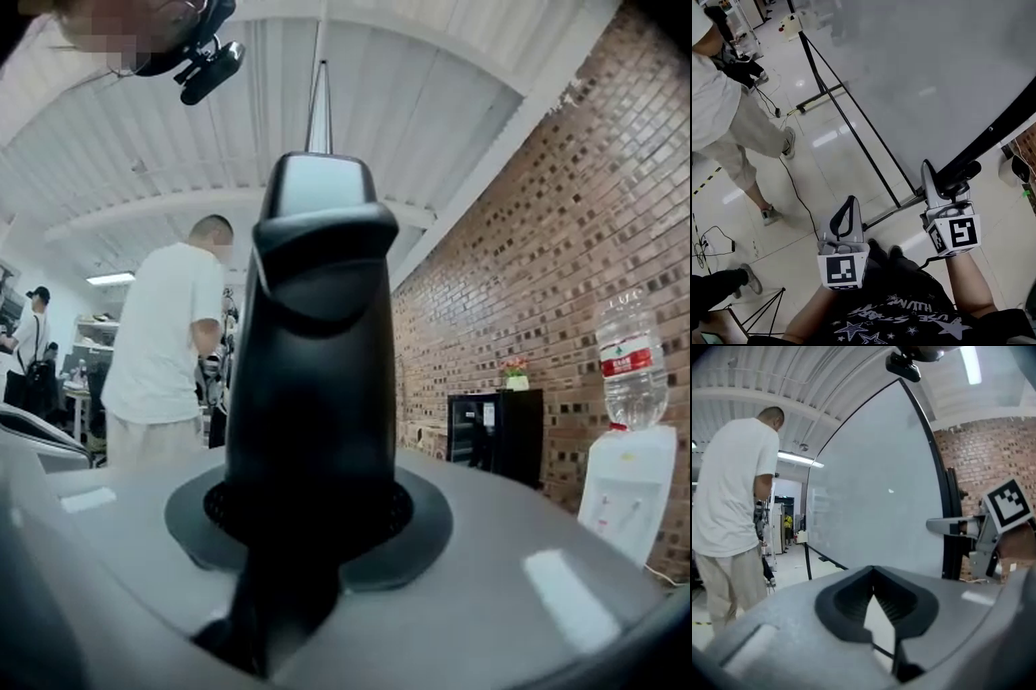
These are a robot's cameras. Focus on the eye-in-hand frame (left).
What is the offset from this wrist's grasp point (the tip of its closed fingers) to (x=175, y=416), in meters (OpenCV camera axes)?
(-0.519, 0.189, 0.402)

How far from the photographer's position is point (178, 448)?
0.514 m

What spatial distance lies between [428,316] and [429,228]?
790 millimetres

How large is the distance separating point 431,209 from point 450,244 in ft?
1.588

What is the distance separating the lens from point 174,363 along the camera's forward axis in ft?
1.744

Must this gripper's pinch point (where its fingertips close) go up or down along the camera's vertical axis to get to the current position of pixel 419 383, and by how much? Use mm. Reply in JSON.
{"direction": "down", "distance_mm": 289}

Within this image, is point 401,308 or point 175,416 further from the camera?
point 401,308

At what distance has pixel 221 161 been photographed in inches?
38.35

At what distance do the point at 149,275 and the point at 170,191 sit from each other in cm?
134.2

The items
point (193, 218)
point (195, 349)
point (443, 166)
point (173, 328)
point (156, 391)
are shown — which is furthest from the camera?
point (193, 218)

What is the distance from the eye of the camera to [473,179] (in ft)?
3.368

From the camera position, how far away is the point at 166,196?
1056 mm

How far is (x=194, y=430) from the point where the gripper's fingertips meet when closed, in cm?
75.9

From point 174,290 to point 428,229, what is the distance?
1.901m

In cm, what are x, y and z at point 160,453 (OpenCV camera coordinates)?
(-58.2, 36.1, 45.8)

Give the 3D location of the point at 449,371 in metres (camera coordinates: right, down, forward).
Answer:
(0.761, 0.191, 1.418)

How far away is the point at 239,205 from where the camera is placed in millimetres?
1239

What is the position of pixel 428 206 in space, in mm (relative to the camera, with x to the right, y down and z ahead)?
(749, -1190, 1533)

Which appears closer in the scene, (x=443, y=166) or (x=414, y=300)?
(x=443, y=166)

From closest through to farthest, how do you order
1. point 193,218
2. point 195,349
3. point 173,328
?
point 173,328, point 195,349, point 193,218

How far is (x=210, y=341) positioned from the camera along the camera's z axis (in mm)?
623

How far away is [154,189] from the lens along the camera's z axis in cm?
97.2

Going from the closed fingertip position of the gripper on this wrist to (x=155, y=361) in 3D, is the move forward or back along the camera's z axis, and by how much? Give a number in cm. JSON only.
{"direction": "forward", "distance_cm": 38.0}

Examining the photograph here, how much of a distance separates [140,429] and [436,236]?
6.919 ft

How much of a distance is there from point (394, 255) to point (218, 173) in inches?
73.50

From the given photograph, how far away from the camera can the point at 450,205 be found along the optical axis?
1.299 metres

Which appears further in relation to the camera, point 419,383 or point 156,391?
point 419,383
